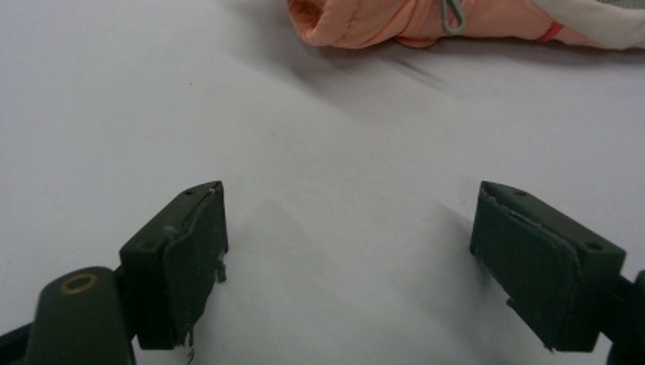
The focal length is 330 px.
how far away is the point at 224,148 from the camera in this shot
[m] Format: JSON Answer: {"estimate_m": 0.126}
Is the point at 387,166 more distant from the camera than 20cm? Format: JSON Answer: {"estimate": false}
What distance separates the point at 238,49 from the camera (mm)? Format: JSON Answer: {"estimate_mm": 150}
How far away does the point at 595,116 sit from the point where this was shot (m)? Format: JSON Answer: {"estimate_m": 0.132}
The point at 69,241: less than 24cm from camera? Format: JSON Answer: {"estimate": true}
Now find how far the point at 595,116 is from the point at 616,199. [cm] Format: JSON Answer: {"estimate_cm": 3.7}
